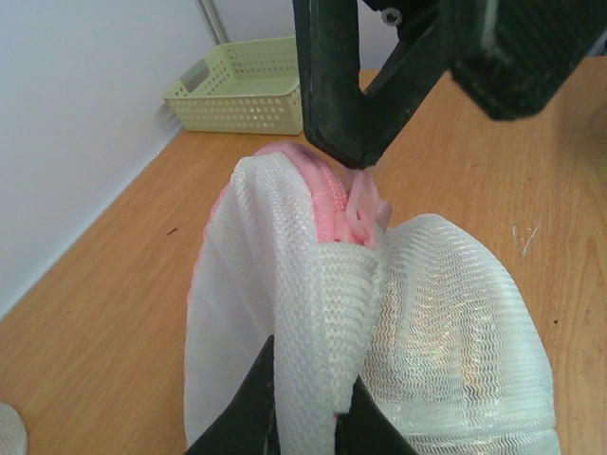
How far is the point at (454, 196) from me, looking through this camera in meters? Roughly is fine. 0.44 m
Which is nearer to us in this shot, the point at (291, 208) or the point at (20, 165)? the point at (291, 208)
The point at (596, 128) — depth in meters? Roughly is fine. 0.45 m
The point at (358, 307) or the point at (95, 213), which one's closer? the point at (358, 307)
